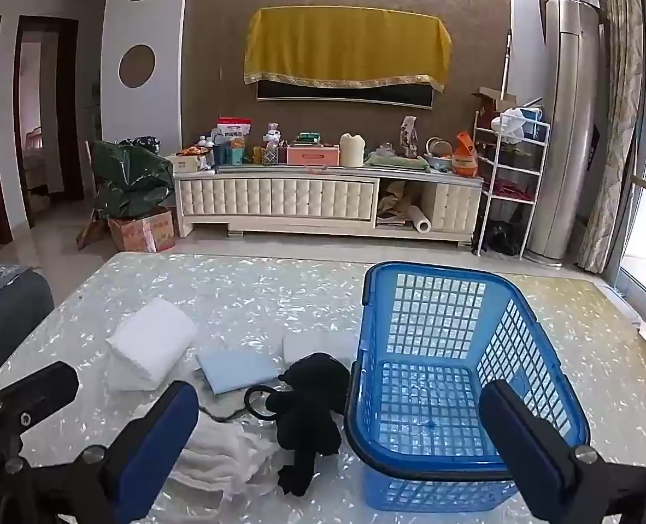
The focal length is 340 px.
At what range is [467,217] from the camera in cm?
173.6

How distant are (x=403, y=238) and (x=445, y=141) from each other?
0.630m

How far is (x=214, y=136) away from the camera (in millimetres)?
1773

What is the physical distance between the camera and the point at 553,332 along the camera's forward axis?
0.458 meters

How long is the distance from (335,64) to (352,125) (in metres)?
0.388

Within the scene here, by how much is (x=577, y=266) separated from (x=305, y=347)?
2069mm

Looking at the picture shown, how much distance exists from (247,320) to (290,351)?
0.115 m

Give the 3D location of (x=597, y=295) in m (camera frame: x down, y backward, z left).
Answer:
(0.064, -0.567, -0.619)

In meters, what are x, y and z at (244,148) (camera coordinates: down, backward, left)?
(-0.612, -1.700, 0.424)

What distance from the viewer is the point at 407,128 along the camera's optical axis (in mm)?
1657

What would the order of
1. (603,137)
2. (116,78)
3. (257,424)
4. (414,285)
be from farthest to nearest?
(116,78) > (603,137) > (414,285) > (257,424)

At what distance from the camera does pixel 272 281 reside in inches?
23.62

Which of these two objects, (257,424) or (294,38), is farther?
(294,38)

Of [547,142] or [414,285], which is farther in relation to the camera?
[547,142]

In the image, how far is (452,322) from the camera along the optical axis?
38.0 cm

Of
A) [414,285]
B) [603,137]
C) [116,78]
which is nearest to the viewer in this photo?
[414,285]

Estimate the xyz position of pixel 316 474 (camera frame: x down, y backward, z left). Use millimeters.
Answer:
(199, -269, 9)

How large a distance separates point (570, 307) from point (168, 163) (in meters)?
1.730

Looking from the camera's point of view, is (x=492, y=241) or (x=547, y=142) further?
(x=492, y=241)

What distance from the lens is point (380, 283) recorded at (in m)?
0.361

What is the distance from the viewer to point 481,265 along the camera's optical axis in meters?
1.638

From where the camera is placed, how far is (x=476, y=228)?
5.869 feet

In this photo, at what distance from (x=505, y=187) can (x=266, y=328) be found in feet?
5.604
